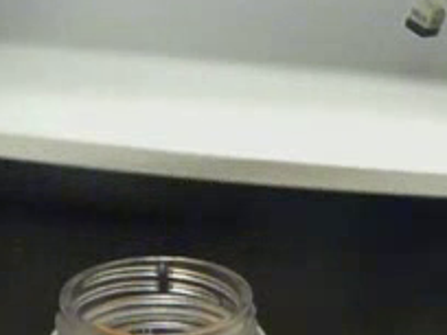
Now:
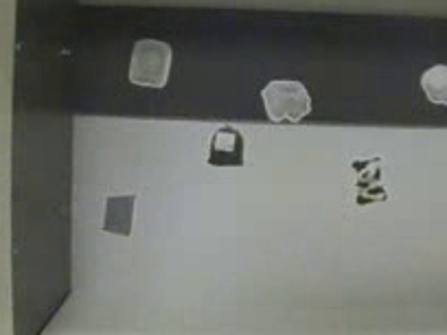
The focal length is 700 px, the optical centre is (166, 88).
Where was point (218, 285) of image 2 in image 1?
[121, 9]
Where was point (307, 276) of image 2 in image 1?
[227, 4]
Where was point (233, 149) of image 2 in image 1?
out of view
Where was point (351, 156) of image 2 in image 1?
out of view
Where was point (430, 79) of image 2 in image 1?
out of view
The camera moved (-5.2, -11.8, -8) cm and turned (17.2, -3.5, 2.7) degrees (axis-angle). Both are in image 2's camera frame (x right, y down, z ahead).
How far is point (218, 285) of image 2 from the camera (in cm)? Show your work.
Same point in image 1: (121, 9)
Lens distortion: too large to triangulate
Estimated depth ≈ 66.5 cm
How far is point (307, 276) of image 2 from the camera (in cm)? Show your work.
Same point in image 1: (227, 4)
Lens distortion: too large to triangulate
Estimated depth ≈ 65.8 cm
